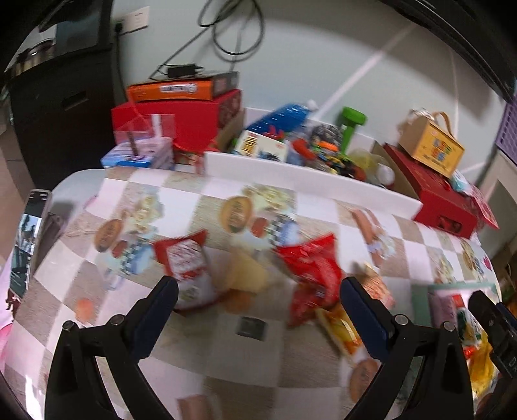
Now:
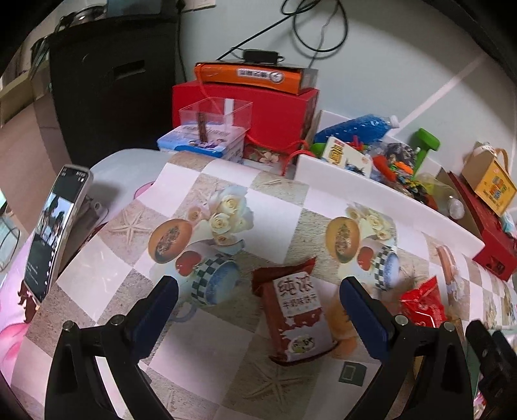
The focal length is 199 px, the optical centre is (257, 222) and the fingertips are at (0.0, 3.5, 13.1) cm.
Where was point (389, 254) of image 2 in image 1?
[287, 221]
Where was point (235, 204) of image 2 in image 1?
[150, 201]
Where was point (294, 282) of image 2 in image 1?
[182, 248]
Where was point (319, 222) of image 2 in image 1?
[214, 203]
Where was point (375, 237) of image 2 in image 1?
[269, 209]
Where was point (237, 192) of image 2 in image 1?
[151, 191]
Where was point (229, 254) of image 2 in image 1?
[146, 238]
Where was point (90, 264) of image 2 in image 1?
[55, 261]
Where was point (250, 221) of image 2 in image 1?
[161, 211]
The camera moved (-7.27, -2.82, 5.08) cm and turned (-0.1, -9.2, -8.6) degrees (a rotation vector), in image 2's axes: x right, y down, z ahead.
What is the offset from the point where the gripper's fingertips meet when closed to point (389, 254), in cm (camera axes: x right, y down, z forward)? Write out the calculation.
Same point in image 1: (287, 221)
Lens distortion: too large to triangulate
Depth ≈ 18.3 cm
Right of the camera ≈ 14.6 cm
Down from the camera ≈ 3.5 cm
From the fingertips = (right, down, depth) - fingertips = (14.6, 3.5, 18.3) - (0.0, 3.5, 13.1) = (14.6, 0.0, 5.2) cm
If I closed now, would that point be between the fingertips? no
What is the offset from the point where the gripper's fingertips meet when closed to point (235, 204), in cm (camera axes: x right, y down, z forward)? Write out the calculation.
Same point in image 1: (150, 201)
Lens distortion: too large to triangulate
Depth ≈ 20.6 cm
Right of the camera = (x - centre x) · depth / focal length = (235 - 257) · 20.6 / 199 = -2.3 cm
Down from the camera = (y - centre y) · depth / focal length = (204 - 222) · 20.6 / 199 = -1.9 cm
From the fingertips = (right, down, depth) - fingertips = (-2.3, -1.9, 20.6) - (0.0, 3.5, 13.1) = (-2.3, -5.4, 7.5) cm
If I closed now, would that point be between the fingertips? no
